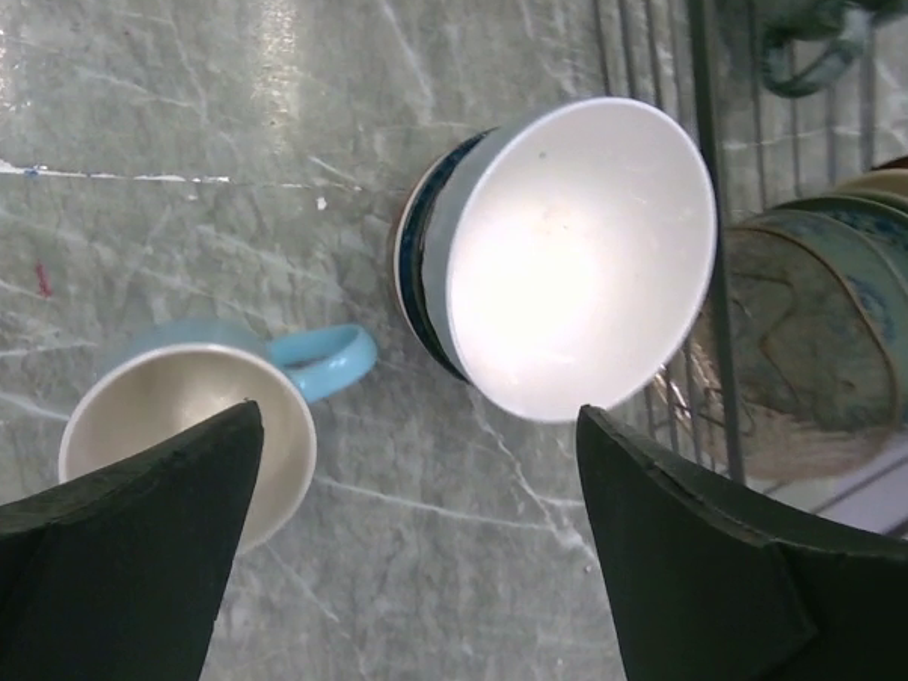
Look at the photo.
Where would the light blue mug @ [169, 391] land, bottom or top, once the image is given a quarter-turn counterclockwise? Answer: Bottom
Turning the image 90 degrees counterclockwise, in which half would the light blue mug @ [169, 391] land, bottom or top? Answer: Bottom
